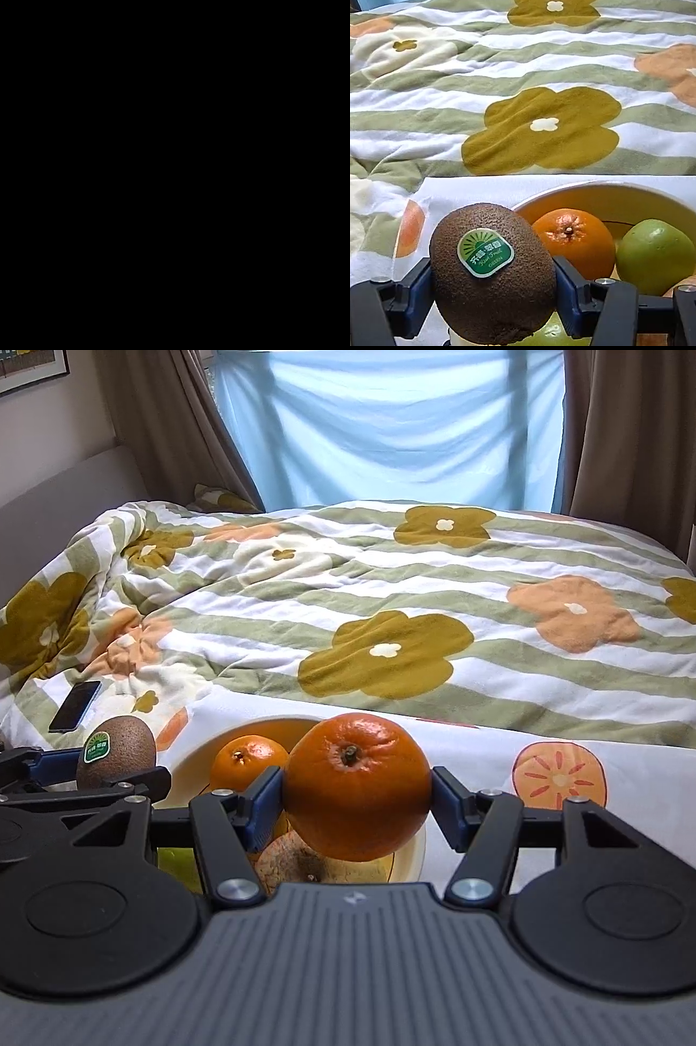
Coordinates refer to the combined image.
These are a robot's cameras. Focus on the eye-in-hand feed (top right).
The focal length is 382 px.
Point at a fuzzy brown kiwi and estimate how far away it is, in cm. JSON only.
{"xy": [493, 272], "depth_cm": 13.2}
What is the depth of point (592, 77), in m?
0.755
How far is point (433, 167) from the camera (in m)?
0.639
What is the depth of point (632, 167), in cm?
56.4
